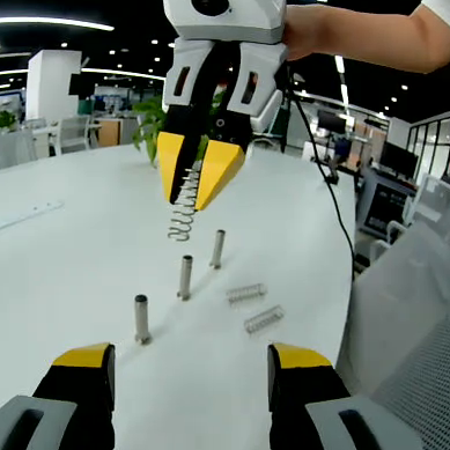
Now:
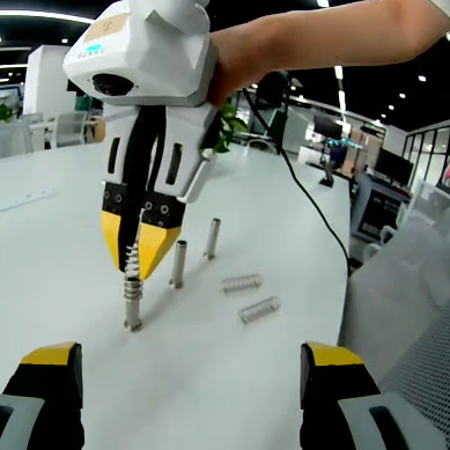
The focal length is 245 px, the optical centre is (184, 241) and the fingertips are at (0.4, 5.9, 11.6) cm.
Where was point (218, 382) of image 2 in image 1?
[223, 392]
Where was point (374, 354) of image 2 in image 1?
[373, 363]
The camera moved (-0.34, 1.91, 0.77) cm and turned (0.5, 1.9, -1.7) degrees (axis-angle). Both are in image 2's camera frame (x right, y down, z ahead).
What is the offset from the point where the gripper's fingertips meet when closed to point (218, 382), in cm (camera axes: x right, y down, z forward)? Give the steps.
Same point in image 1: (223, 392)
Lens distortion: too large to triangulate
Depth by eye ~ 18.1 cm
Right of the camera ~ 2.8 cm
Down from the camera ~ 11.9 cm
From the fingertips = (right, down, depth) - fingertips = (2.8, 11.9, 18.1) - (0.4, 5.9, 11.6) = (2.4, 6.0, 6.5) cm
Between the fingers? no
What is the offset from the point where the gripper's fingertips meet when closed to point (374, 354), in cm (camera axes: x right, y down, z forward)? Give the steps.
Same point in image 1: (373, 363)
Lens distortion: too large to triangulate
Depth by eye ~ 18.8 cm
Right of the camera ~ 21.0 cm
Down from the camera ~ 12.5 cm
From the fingertips = (right, down, depth) - fingertips = (21.0, 12.5, 18.8) - (0.4, 5.9, 11.6) = (20.6, 6.6, 7.2) cm
Between the fingers? no
